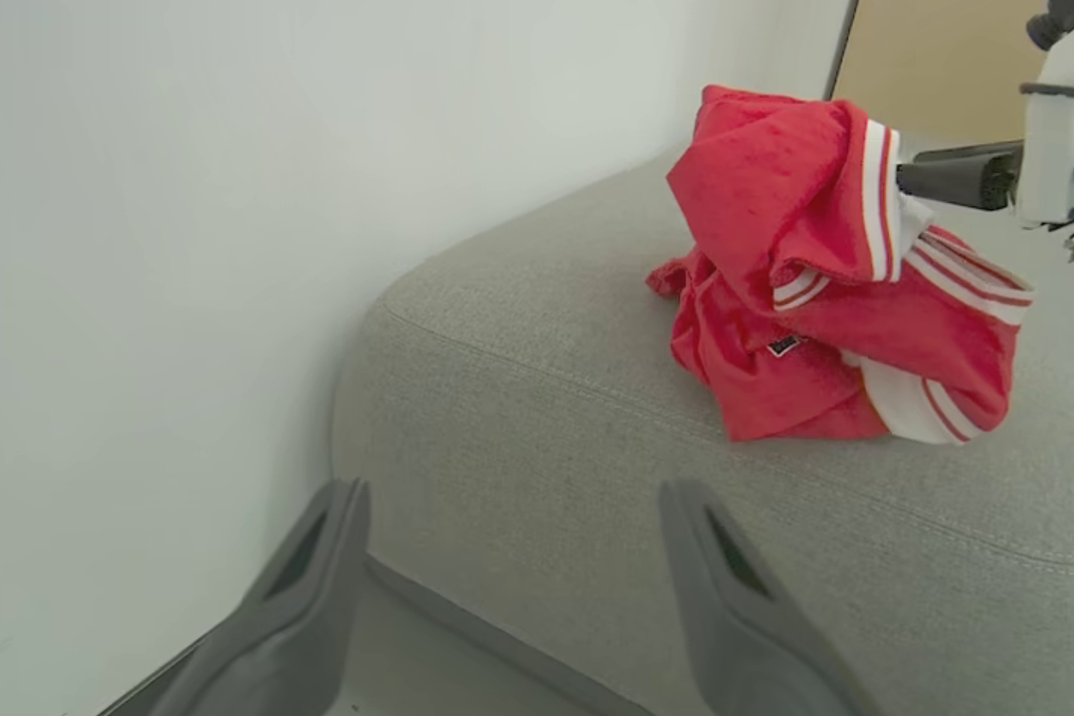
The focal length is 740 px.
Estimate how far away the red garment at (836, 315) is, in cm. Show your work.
Physical size ≈ 17.0 cm
Opposite edges: (822, 436), (860, 112)
Apparent size = sqrt((860 - 822)^2 + (436 - 112)^2) = 326 px
Distance from the camera = focal length * physical size / apparent size = 740 * 17.0 / 326 = 38.6 cm
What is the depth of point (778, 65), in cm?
129.8
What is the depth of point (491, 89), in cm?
64.9
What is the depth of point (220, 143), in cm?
44.9
